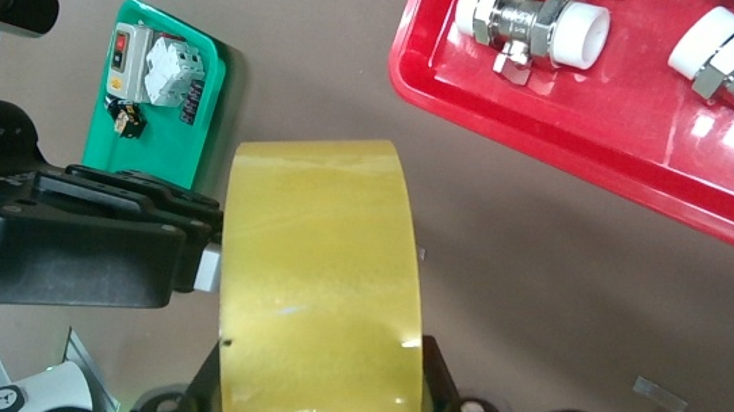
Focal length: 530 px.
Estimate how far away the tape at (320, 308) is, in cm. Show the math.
True span ≈ 4.9 cm
Opposite edges: (221, 317), (419, 314)
Apparent span = √((419 − 221)² + (317 − 314)²) = 198 px
Distance = focal length × true span ÷ apparent span = 530 × 4.9 ÷ 198 = 13.1 cm
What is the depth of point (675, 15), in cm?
33.6
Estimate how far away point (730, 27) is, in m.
0.280
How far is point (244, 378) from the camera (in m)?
0.126
